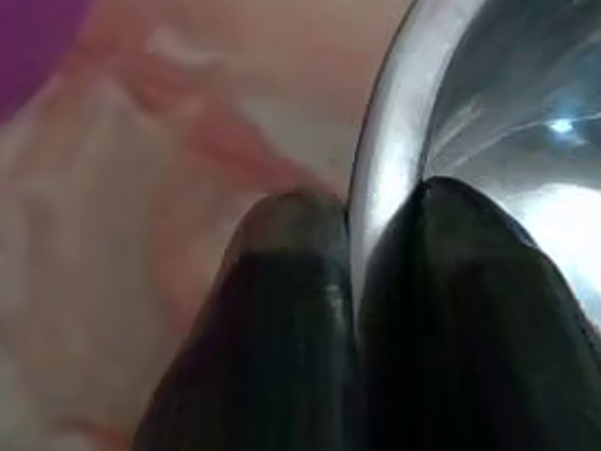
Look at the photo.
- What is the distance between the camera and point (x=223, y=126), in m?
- About 0.172 meters.
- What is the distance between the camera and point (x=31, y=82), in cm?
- About 15.0 centimeters.
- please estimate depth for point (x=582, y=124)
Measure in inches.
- About 6.3 inches.
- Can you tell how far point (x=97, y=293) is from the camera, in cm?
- About 14.8 centimeters.
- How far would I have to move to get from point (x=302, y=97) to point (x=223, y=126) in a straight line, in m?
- About 0.019 meters.
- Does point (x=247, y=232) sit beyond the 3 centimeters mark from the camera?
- Yep.
